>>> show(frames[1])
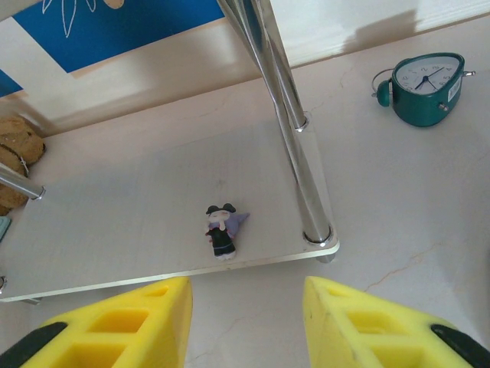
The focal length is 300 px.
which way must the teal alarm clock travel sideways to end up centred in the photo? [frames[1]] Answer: left
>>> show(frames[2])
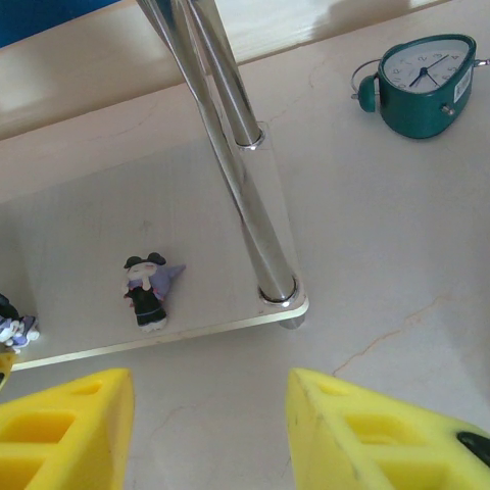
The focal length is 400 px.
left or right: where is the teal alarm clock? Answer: right
